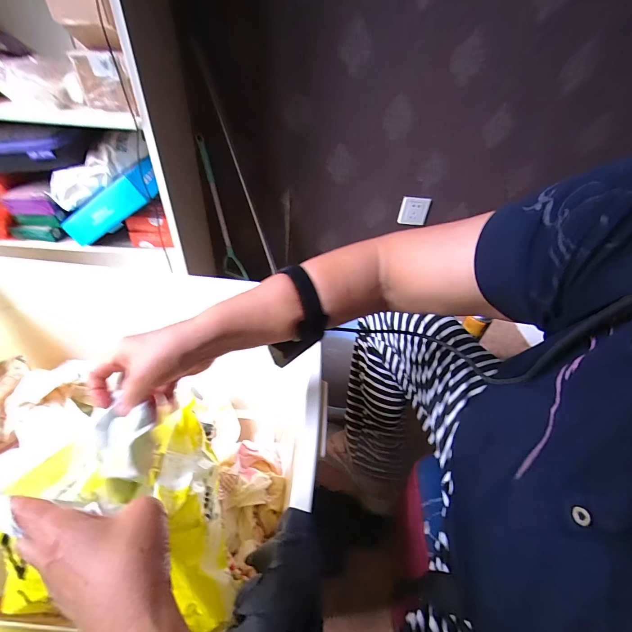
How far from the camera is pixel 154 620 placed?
0.18 metres

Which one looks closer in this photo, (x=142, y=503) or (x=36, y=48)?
(x=142, y=503)

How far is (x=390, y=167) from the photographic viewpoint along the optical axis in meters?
1.08

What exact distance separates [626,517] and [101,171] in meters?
0.95

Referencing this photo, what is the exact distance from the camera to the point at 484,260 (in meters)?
0.27

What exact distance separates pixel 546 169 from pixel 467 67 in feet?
1.24

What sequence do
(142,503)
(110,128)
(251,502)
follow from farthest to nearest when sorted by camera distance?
(110,128), (251,502), (142,503)

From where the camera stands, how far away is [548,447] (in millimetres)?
213

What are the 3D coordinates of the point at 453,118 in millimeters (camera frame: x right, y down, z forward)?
(396, -567, 957)

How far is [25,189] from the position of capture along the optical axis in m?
0.78

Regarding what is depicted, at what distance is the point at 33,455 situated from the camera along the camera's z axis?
51.1 cm

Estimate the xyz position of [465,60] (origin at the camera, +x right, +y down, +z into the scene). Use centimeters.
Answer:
(35.6, -60.9, 79.6)

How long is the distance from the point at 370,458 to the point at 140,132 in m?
0.81

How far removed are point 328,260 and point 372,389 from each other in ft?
1.27

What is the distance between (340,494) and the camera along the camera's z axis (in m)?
0.77

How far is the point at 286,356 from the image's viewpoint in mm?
383

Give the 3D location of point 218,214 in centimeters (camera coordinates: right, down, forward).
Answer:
(-30.3, -31.8, 104.0)

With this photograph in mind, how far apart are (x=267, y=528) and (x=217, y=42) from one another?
978 mm

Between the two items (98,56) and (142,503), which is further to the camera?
(98,56)

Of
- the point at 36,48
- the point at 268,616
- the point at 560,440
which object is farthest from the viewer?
the point at 36,48

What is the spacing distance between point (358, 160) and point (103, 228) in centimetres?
72.0

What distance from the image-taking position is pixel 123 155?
2.472 ft

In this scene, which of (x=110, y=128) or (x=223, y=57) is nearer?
(x=110, y=128)
